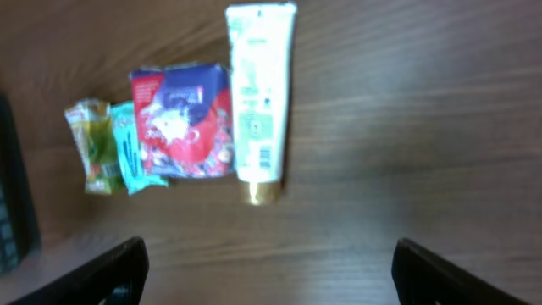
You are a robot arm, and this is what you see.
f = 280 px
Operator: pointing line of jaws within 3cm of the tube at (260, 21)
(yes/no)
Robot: No.
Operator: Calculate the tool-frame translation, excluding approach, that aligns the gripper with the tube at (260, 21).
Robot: Left: 1.0cm and up: 7.6cm.
